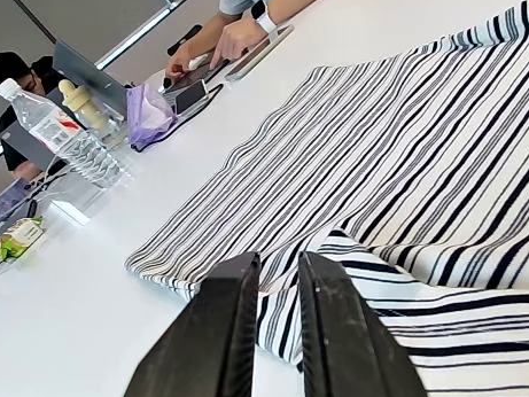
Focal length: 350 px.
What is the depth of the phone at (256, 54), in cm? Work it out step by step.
Physical size ~ 16.8 cm
Edges: (228, 81), (288, 25)
Size in the image = sqrt((288 - 228)**2 + (81 - 25)**2) = 82 px
Distance = focal length * physical size / size in the image = 350 * 16.8 / 82 = 71.7 cm
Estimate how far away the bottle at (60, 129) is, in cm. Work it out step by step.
Physical size ~ 5.9 cm
Edges: (47, 146), (70, 118)
Size in the image = sqrt((70 - 47)**2 + (146 - 118)**2) = 36 px
Distance = focal length * physical size / size in the image = 350 * 5.9 / 36 = 57.4 cm
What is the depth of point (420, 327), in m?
0.141
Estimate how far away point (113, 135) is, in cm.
85.9
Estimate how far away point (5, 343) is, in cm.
39.3
